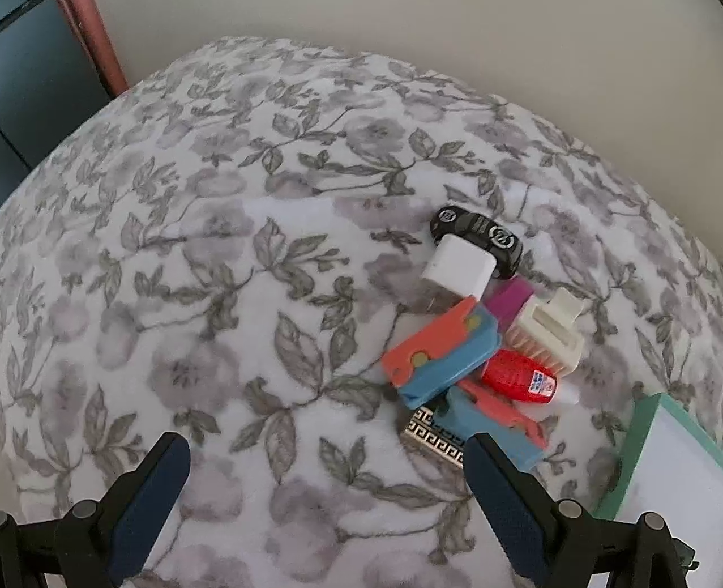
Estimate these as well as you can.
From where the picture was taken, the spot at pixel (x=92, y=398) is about 20.1 centimeters away.
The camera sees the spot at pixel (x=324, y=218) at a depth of 26.9 centimeters.
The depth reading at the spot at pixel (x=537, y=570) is 5.3 centimeters.
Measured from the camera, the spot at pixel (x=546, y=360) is 19.8 centimeters away.
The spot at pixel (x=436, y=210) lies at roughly 26.7 centimeters from the camera.
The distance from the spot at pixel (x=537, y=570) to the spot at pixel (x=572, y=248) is 27.3 centimeters.
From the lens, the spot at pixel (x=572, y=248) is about 26.2 centimeters away.
